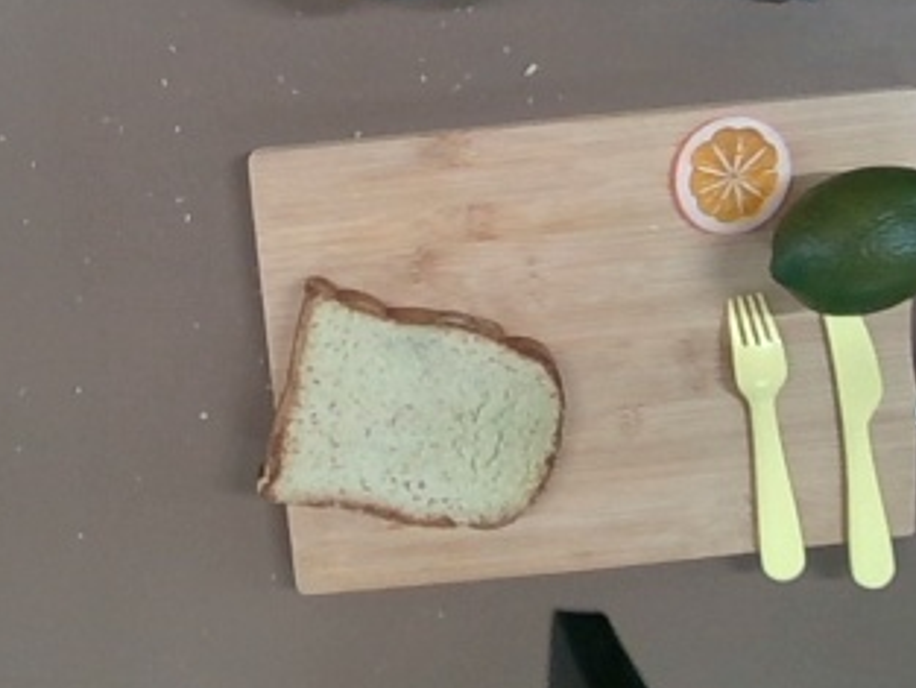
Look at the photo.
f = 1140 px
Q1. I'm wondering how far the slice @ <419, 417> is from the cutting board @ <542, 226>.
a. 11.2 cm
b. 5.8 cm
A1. a. 11.2 cm

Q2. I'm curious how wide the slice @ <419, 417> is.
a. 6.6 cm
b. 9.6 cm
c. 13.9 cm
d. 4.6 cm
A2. c. 13.9 cm

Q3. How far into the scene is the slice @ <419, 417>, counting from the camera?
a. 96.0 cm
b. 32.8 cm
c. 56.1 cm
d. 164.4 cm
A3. c. 56.1 cm

